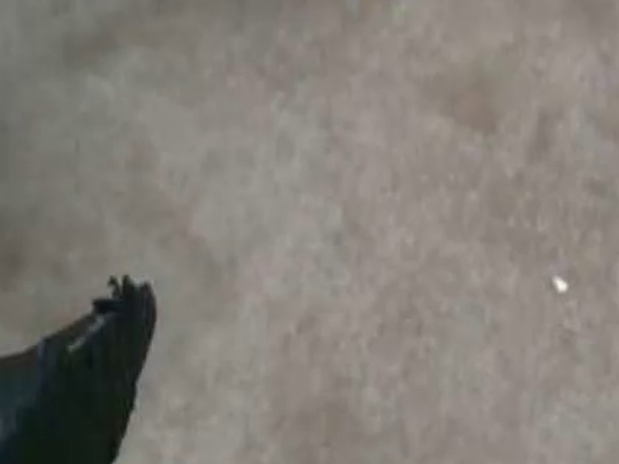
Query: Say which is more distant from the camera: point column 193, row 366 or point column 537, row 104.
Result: point column 537, row 104
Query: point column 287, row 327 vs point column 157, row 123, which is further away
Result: point column 157, row 123
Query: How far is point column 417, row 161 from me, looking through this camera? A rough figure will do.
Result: 20 inches
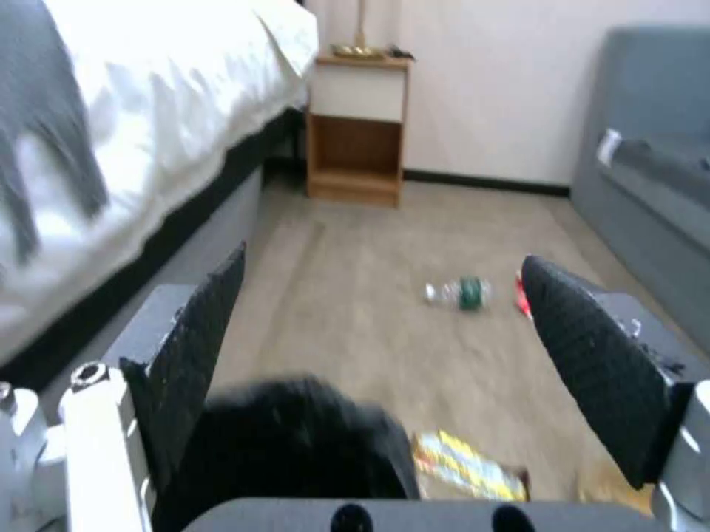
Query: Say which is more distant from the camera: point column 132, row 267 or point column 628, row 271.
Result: point column 628, row 271
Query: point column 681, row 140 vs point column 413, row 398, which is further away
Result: point column 681, row 140
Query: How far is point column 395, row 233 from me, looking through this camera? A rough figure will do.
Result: 53 inches
